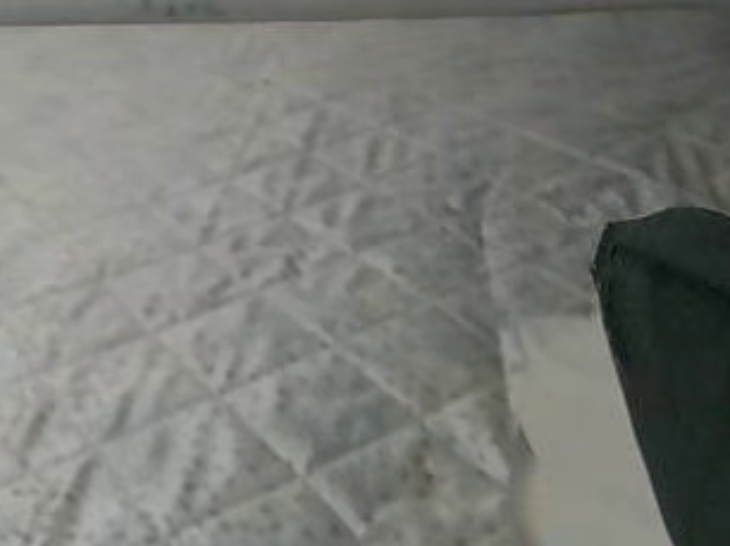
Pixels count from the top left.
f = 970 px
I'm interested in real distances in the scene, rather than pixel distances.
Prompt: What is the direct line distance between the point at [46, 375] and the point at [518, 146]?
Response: 52.2 centimetres

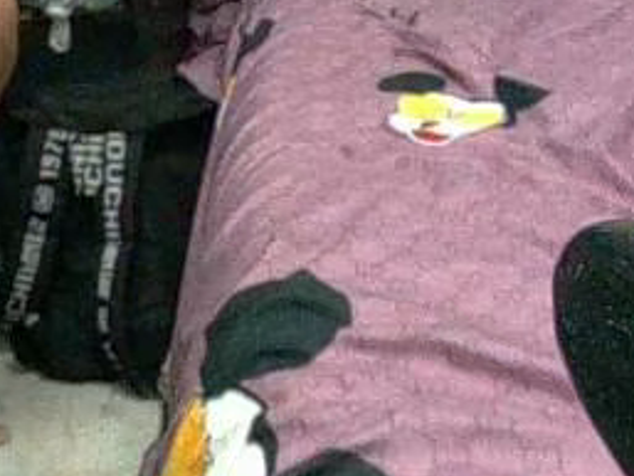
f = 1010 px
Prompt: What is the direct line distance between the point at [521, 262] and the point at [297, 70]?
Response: 36.6 centimetres

